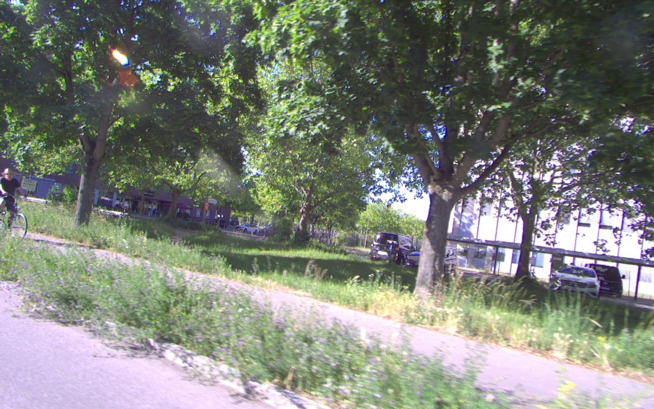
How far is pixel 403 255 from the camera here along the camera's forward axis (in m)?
21.2

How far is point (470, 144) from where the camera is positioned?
7.06m

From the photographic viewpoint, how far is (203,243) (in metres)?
21.5

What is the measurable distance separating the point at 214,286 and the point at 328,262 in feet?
38.2

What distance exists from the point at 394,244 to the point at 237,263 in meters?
8.53

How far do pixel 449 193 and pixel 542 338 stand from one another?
121 inches

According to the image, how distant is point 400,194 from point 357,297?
17337mm

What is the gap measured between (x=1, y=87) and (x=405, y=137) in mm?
10539

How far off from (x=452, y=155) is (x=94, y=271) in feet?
19.0

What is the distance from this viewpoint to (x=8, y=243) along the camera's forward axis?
6.39 meters

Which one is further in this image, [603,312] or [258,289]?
[603,312]

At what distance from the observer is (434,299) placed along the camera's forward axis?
7746 millimetres

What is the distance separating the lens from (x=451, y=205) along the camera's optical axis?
830cm

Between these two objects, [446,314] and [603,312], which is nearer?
[446,314]

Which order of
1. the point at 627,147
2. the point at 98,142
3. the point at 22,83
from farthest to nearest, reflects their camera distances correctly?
the point at 98,142, the point at 22,83, the point at 627,147

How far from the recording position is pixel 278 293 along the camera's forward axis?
8128mm

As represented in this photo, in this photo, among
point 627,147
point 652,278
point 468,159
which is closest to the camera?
point 627,147

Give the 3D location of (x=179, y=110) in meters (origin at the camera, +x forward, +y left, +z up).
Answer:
(11.17, 4.00, 2.45)

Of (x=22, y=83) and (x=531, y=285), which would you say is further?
(x=531, y=285)

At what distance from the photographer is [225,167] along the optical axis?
1469cm

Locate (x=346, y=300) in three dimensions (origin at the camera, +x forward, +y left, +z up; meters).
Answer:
(7.81, -0.37, -1.78)

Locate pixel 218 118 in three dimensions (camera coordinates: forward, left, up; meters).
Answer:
(13.75, 3.64, 2.74)

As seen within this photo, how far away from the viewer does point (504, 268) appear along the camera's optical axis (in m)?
42.6
